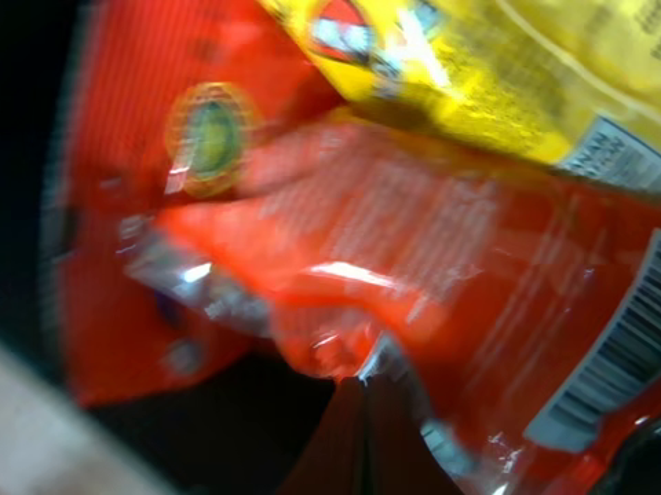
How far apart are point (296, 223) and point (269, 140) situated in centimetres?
2.1

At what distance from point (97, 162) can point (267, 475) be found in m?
0.085

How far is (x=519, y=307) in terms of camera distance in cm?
7.8

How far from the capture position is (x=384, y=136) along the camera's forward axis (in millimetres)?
89

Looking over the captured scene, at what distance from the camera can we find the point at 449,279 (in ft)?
0.262

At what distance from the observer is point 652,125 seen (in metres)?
0.074

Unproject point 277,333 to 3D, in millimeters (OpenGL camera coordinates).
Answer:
(-11, -19, -100)

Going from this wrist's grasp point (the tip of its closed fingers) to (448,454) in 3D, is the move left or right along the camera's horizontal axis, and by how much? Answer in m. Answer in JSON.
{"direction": "right", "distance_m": 0.017}

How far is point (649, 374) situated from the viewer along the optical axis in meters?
0.078

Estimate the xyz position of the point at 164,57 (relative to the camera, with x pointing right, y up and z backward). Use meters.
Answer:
(-0.038, 0.044, -0.104)

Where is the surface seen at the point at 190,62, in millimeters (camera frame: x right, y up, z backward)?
(-32, 43, -104)

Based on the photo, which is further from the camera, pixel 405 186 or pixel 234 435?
pixel 234 435

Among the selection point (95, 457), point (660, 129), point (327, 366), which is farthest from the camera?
point (95, 457)

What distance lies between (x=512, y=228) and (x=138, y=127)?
0.287 feet

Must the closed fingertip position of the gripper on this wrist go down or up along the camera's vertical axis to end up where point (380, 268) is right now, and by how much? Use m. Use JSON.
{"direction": "up", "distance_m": 0.030}

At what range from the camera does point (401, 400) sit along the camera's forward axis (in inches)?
3.22

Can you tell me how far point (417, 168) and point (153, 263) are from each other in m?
0.069

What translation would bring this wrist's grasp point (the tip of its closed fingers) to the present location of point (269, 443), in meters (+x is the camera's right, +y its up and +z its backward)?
(-0.021, -0.015, -0.019)

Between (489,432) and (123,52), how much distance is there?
4.41 inches

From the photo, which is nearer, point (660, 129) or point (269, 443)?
point (660, 129)

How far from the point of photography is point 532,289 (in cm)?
7.7

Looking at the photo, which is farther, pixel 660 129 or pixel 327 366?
pixel 327 366

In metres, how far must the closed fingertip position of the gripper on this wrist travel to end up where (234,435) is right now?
0.036

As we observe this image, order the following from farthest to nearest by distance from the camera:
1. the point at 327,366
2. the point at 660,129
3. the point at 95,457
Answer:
the point at 95,457
the point at 327,366
the point at 660,129

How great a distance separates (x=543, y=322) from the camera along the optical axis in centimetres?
7.7

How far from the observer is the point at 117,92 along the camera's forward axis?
10.5cm
